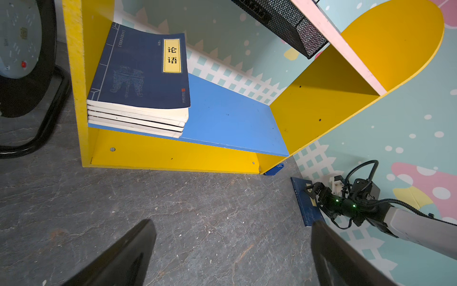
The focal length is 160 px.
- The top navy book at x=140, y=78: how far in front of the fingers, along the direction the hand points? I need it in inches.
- around 8.0 in
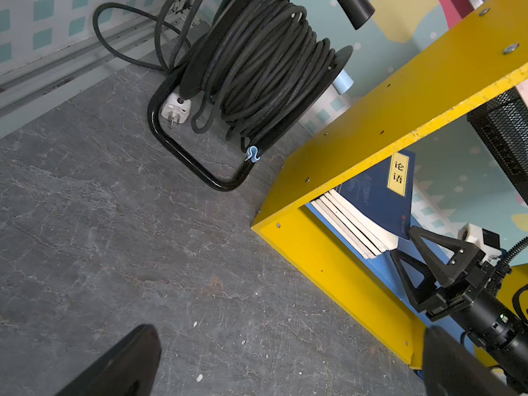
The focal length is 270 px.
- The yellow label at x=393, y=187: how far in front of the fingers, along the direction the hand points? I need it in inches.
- around 12.6 in
